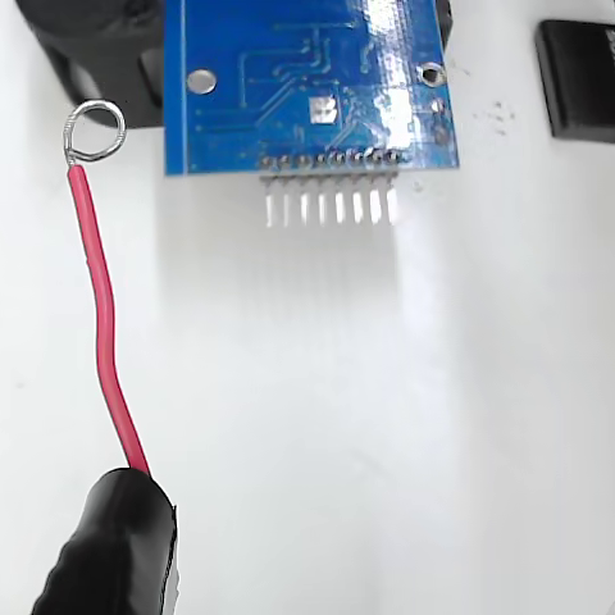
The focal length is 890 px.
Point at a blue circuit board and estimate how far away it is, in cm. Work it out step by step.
Location: (310, 83)
Opposite edges: (165, 87), (447, 87)
Size in pixels = 447 - 165 = 282 px
True size: about 8.7 cm
Distance = focal length * true size / size in pixels = 890 * 8.7 / 282 = 27.5 cm
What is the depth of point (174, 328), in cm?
33.2
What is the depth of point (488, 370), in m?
0.318
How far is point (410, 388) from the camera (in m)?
0.320
